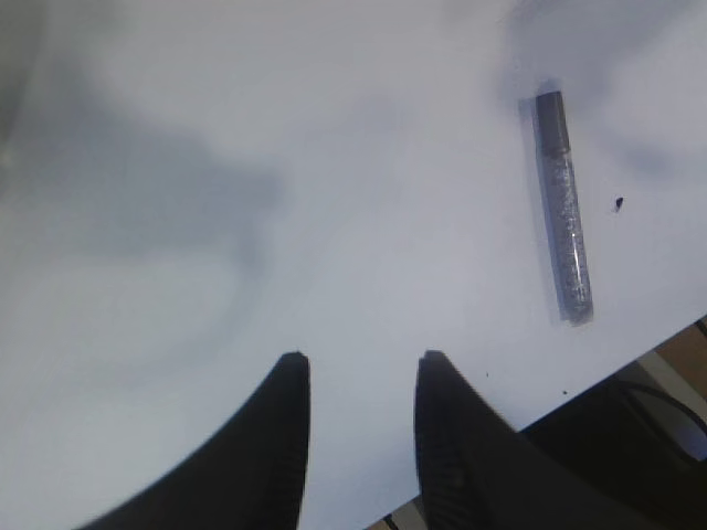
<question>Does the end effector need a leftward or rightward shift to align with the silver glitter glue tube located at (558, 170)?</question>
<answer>right</answer>
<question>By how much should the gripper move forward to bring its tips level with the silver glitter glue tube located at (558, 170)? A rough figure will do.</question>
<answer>0.19 m</answer>
